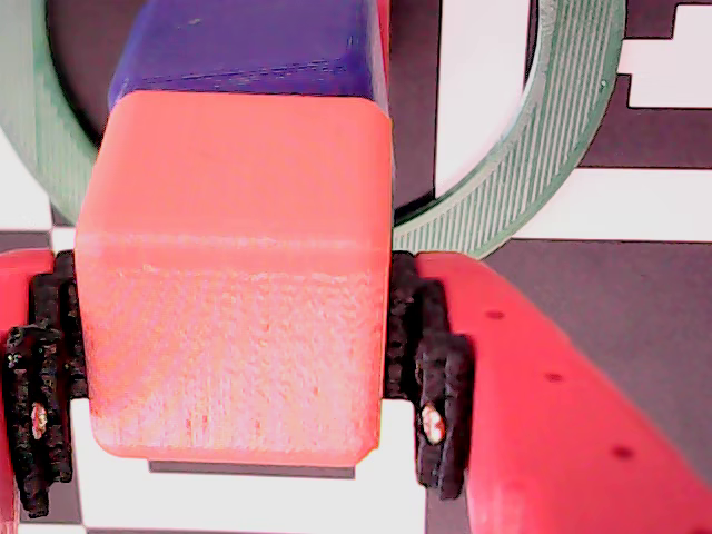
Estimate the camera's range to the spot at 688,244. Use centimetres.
12.1

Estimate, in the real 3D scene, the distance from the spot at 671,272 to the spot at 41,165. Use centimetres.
10.7

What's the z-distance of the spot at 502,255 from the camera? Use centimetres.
12.2

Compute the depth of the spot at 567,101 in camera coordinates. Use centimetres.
11.0

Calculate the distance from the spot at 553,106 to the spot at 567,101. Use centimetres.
0.2

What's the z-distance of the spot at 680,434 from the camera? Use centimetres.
13.7

